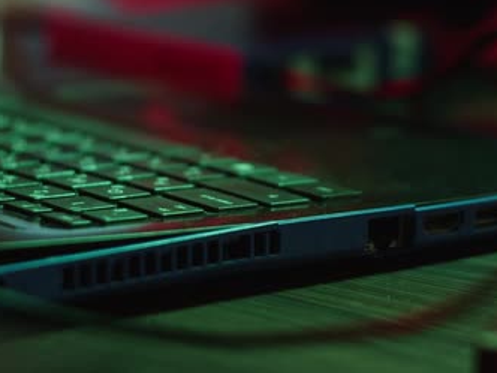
How far does the laptop keyboard at (x=96, y=170) lie from the point of view of this shot (cm)?
Answer:
approx. 66.7 cm
Say whether the point at (x=427, y=252) is located less than 40 cm from the camera that shot this.
Answer:
no
Does the laptop vent at (x=168, y=261) lie beyond 89 cm of the camera?
Answer:
no
What's the depth to the keyboard key at (x=256, y=192) (cm)?
Answer:
approx. 63.5 cm
What's the z-distance of the point at (x=111, y=259) from the camera (cm)?
Answer:
approx. 56.9 cm
What distance separates the point at (x=259, y=268) from the camera (cm)?
Answer:
approx. 59.9 cm
